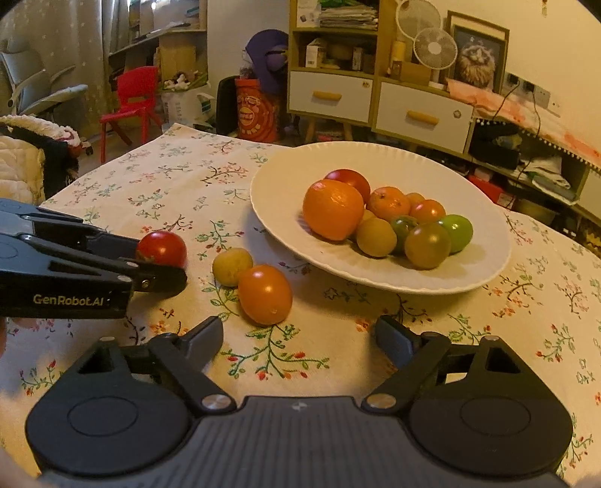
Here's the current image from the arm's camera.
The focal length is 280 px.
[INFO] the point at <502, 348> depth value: 68 mm
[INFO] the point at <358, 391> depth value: 124 mm
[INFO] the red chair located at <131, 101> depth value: 1236 mm
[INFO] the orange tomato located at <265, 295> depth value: 144 mm
